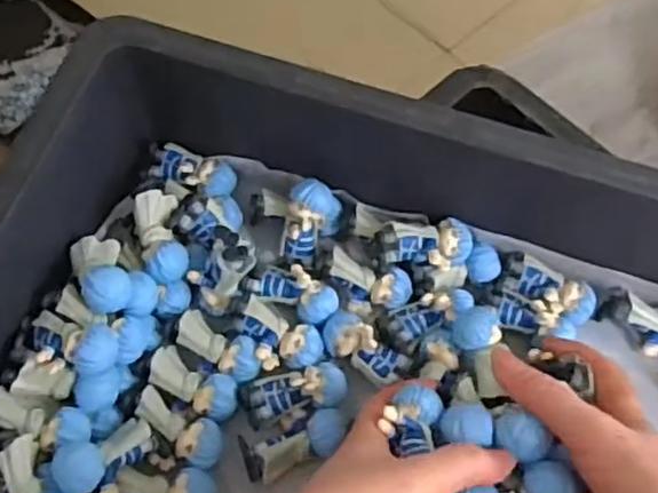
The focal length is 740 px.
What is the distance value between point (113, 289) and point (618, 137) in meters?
0.617

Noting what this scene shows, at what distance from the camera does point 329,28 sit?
64.48 inches

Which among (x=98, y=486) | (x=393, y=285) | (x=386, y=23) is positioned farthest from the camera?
(x=386, y=23)

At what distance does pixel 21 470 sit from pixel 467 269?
0.942ft

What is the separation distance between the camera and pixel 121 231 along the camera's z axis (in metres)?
0.488

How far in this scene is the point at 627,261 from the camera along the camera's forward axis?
1.584 feet

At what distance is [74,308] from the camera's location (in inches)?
16.52

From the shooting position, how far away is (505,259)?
0.488 m

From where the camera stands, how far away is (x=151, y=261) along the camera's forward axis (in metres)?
0.445

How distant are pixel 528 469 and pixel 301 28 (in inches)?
53.89

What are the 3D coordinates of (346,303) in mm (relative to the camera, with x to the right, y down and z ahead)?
(11, 36, 479)

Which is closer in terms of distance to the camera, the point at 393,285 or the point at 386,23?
the point at 393,285

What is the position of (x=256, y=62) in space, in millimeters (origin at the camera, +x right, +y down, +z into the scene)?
(-43, -109, 433)

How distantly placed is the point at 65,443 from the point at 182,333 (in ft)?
0.295

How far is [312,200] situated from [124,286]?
12.6 centimetres

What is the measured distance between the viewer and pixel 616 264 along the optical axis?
1.588 feet

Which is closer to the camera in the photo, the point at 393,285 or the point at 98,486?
the point at 98,486

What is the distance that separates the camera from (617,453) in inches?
13.46

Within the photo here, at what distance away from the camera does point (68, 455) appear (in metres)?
0.390

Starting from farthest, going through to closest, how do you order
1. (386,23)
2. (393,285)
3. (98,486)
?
(386,23) > (393,285) > (98,486)

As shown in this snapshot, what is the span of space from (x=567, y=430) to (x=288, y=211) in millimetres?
211

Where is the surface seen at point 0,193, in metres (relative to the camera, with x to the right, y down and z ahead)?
(-0.171, -0.028, 0.381)
